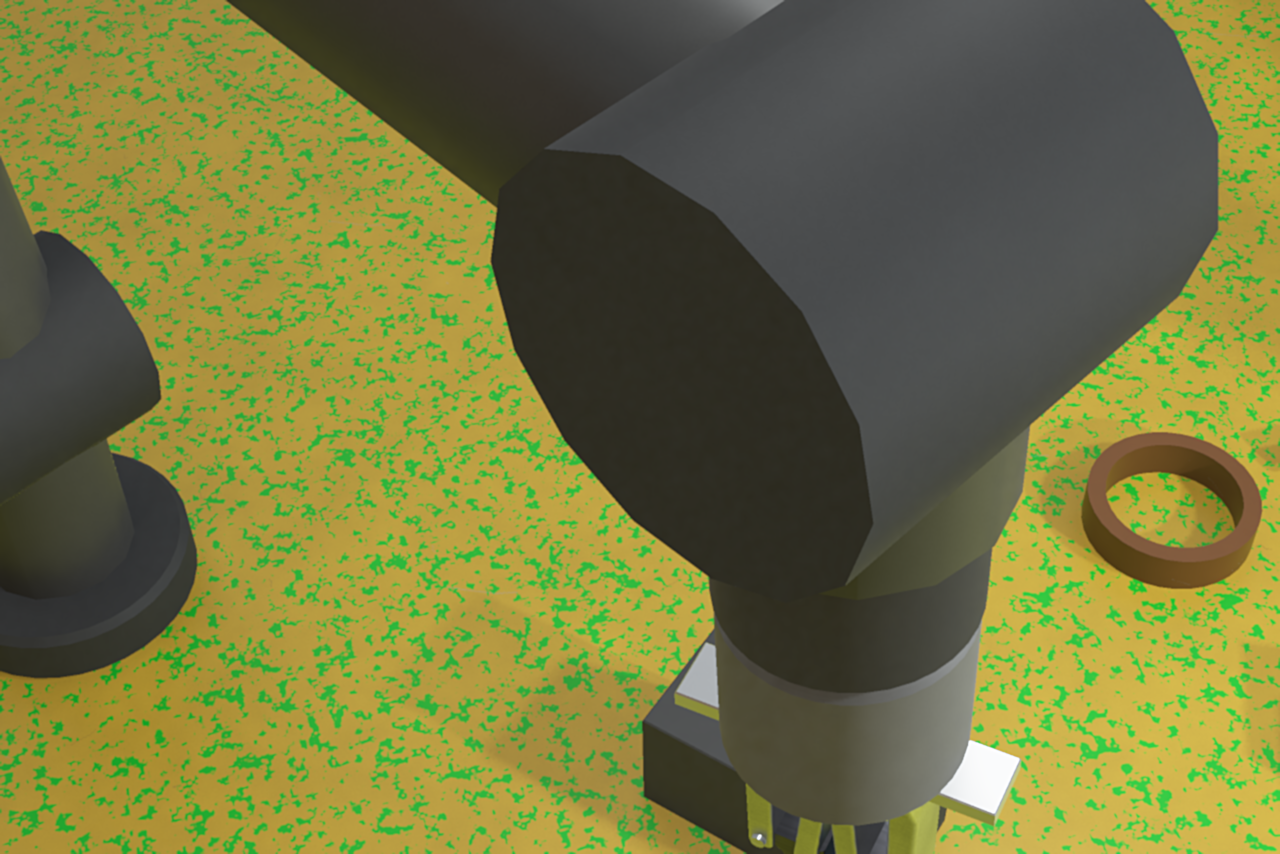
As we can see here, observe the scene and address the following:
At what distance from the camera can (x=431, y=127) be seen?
450 mm

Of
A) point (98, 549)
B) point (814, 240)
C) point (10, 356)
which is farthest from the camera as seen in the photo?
point (98, 549)

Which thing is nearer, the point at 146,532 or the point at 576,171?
the point at 576,171

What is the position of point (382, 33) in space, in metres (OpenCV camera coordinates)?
(-0.058, -0.089, 0.448)

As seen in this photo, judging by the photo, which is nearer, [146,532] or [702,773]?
[702,773]

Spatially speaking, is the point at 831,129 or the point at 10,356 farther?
the point at 10,356

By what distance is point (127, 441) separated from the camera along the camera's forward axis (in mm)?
1181

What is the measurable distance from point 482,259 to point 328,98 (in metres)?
0.206

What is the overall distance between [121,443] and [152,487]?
0.083 meters

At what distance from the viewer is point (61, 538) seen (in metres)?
1.027

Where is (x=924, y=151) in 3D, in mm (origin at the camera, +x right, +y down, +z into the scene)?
(54, -52, 376)

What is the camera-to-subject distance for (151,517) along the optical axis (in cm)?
109.4

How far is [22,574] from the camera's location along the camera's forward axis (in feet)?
3.418

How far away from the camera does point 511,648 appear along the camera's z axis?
1074 mm

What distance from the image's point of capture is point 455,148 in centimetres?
44.8

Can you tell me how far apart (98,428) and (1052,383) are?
678 millimetres

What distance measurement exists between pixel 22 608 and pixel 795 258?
0.791m

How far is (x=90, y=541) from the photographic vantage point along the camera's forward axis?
3.414 feet

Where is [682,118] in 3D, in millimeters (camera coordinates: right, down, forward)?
(8, -58, 375)

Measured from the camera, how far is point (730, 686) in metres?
0.515

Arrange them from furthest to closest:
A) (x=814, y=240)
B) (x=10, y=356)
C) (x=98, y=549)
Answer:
(x=98, y=549), (x=10, y=356), (x=814, y=240)

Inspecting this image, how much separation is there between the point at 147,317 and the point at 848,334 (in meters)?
0.961

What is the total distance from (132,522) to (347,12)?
0.689 m
